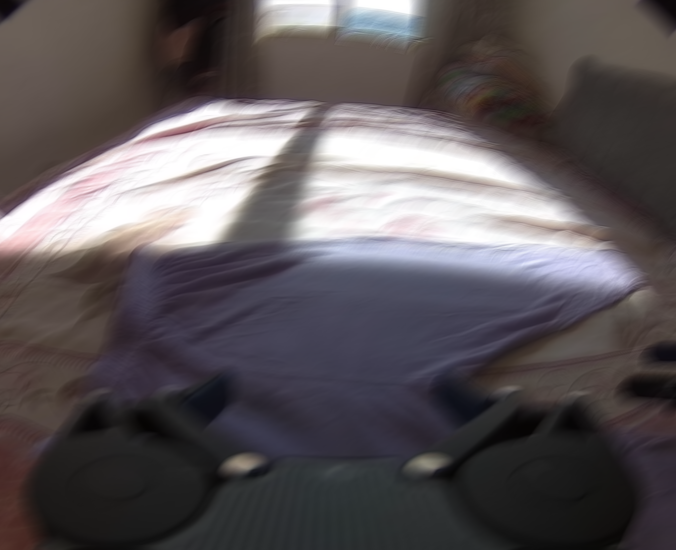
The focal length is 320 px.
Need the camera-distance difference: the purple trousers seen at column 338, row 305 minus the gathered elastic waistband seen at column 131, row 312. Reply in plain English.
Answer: Taking the gathered elastic waistband seen at column 131, row 312 as the reference, the purple trousers seen at column 338, row 305 is farther away by 5.3 cm.
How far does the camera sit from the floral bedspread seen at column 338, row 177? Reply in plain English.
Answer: From where the picture was taken, the floral bedspread seen at column 338, row 177 is about 47.4 cm away.
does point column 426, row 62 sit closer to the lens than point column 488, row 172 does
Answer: no
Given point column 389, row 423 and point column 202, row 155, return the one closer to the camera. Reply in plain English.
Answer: Depth-wise, of point column 389, row 423 and point column 202, row 155, the nearer is point column 389, row 423.
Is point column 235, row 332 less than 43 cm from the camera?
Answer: yes
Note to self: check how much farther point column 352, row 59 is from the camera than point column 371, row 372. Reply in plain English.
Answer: The difference in camera distance, point column 352, row 59 minus point column 371, row 372, is 170.3 cm.
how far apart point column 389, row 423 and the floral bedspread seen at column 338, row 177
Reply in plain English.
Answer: The distance separating point column 389, row 423 and the floral bedspread seen at column 338, row 177 is roughly 40.4 cm.
